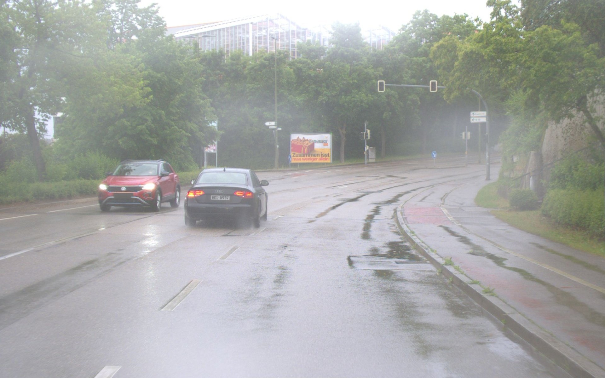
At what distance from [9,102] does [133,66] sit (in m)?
8.59

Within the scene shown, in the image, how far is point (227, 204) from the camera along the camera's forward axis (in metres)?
24.3

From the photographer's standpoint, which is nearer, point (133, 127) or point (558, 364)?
point (558, 364)

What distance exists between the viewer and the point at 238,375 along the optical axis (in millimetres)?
7834

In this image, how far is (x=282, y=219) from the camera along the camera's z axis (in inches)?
1119

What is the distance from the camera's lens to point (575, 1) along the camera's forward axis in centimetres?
2327

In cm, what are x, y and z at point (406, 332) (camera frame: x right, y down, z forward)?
(98, 135, 994)

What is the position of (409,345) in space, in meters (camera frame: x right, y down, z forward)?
(0.93, 1.36, 9.25)

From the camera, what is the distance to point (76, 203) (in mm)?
35490

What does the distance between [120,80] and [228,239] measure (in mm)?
18053

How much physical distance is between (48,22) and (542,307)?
2998 centimetres

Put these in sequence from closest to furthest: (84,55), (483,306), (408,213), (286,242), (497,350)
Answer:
(497,350)
(483,306)
(286,242)
(408,213)
(84,55)

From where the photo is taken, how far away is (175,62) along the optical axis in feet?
163

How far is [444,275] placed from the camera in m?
15.2

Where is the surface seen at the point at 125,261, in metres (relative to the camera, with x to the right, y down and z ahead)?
(-2.61, 1.13, 16.07)

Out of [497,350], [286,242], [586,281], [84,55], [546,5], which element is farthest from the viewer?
[84,55]

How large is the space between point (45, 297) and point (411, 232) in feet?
44.5

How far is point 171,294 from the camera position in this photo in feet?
39.6

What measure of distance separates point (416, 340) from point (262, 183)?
1548 cm

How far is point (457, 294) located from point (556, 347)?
4476 millimetres

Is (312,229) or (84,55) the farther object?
(84,55)

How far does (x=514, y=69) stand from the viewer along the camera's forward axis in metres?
21.2
